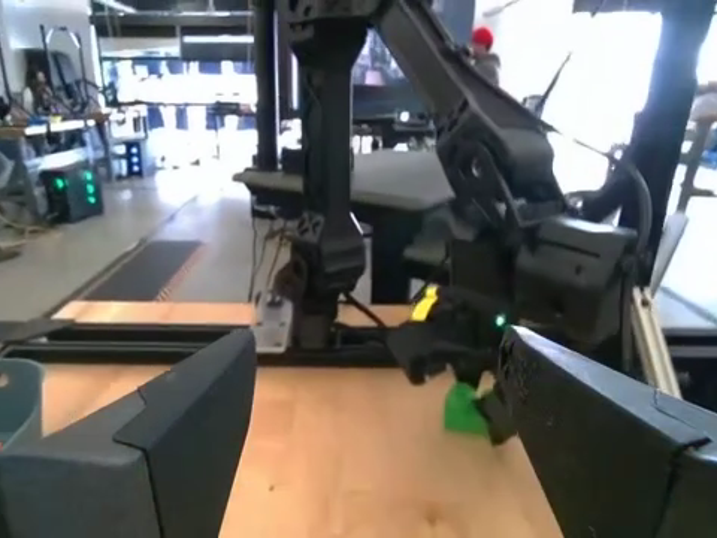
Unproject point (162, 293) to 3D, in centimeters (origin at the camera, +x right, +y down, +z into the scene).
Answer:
(-114.9, 14.4, 275.7)

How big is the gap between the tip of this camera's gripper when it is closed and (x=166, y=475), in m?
0.055

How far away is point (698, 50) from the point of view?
0.482 meters

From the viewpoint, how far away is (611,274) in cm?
30.6

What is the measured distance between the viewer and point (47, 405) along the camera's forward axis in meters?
0.483

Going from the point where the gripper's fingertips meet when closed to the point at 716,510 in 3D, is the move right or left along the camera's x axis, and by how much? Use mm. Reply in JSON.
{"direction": "right", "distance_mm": 35}

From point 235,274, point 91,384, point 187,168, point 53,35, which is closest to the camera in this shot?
point 91,384

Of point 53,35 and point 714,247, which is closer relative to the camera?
point 714,247

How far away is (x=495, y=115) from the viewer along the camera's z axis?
35.4cm

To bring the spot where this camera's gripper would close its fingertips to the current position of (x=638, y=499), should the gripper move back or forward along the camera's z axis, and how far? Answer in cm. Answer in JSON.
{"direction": "back", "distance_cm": 4.4}

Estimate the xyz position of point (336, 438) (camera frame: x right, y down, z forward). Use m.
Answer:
(-0.021, 0.163, 0.463)

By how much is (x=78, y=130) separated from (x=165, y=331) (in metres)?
4.939

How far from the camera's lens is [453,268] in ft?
1.233

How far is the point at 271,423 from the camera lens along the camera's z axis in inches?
18.78

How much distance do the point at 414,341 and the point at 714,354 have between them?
0.441m

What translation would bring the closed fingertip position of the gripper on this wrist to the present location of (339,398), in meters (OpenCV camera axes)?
(-0.024, 0.120, 0.414)

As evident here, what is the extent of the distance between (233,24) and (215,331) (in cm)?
512.5

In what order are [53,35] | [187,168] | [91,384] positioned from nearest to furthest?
[91,384]
[53,35]
[187,168]

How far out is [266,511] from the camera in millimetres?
376

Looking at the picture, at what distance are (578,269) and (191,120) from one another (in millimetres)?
5326

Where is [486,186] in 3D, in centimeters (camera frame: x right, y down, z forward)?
(8.8, -5.7, 34.1)

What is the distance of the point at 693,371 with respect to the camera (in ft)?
2.006

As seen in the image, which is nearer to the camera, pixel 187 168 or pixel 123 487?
pixel 123 487

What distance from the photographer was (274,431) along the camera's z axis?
0.467 meters

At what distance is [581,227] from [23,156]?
451.5cm

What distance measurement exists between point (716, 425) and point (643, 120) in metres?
0.540

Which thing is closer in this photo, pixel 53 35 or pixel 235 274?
pixel 235 274
